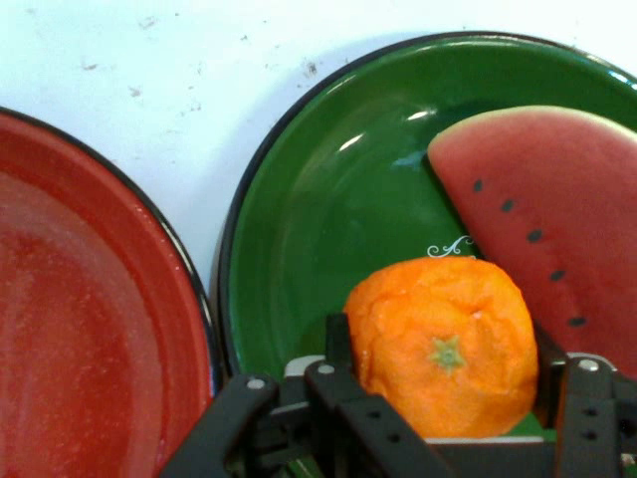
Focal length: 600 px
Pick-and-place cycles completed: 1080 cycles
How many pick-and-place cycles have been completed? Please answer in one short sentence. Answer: A total of 1080 cycles have been completed.
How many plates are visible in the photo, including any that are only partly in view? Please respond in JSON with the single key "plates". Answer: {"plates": 2}
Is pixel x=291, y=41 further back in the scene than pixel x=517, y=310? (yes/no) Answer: yes
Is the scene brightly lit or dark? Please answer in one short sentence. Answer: The scene is brightly lit.
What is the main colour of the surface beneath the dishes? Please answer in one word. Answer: White
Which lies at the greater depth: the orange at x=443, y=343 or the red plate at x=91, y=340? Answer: red plate
